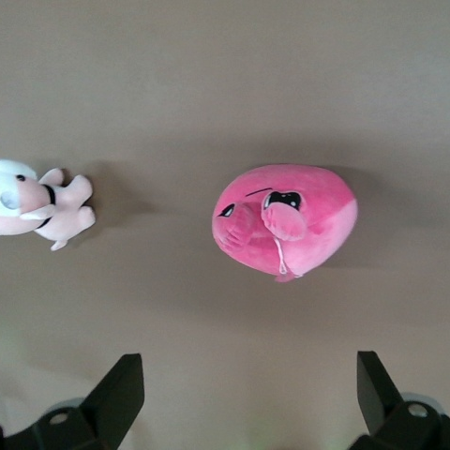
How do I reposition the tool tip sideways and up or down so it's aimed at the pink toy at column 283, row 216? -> Right by 0.022 m; up by 0.047 m.
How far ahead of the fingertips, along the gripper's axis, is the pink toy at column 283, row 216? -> 0.201 m.
